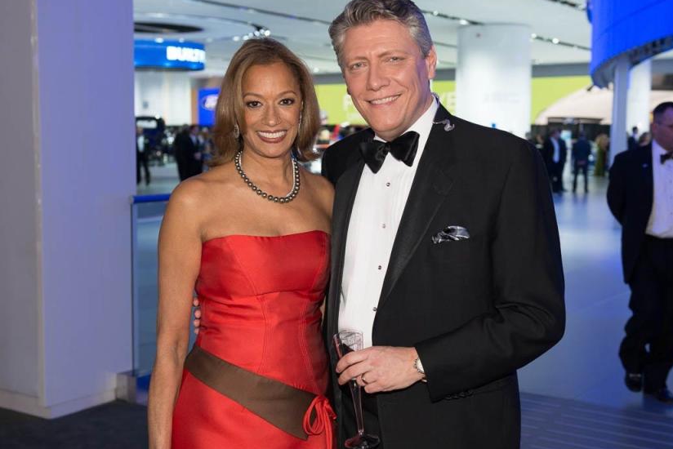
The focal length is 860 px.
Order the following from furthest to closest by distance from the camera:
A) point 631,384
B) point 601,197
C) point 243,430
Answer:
point 601,197
point 631,384
point 243,430

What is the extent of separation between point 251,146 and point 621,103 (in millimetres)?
16737

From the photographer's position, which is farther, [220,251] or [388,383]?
[220,251]

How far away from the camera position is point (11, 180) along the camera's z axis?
15.2 feet

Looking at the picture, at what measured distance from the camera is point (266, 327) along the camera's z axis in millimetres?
2208

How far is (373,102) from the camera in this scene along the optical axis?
190 centimetres

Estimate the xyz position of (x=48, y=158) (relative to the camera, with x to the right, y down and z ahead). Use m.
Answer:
(-1.50, -0.34, 4.51)

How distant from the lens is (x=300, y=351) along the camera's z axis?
7.32ft

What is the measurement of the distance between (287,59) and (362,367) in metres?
0.96

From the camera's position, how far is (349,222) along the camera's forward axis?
2.00 meters

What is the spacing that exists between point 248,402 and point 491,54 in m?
23.7

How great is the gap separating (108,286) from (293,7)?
59.3ft

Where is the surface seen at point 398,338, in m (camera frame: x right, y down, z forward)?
(0.13, 0.24, 1.80)

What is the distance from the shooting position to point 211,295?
2.24m

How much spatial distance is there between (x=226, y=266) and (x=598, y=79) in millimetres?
22006

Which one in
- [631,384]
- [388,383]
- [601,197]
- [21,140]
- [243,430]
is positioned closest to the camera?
[388,383]

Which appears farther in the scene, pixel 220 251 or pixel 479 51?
pixel 479 51

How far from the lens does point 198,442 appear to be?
2200mm

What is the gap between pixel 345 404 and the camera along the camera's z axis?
1994mm

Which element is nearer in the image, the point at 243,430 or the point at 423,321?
the point at 423,321

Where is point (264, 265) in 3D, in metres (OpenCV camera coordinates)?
(-0.18, 0.11, 2.21)

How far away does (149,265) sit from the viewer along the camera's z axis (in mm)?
5014

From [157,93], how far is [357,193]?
37.1 m
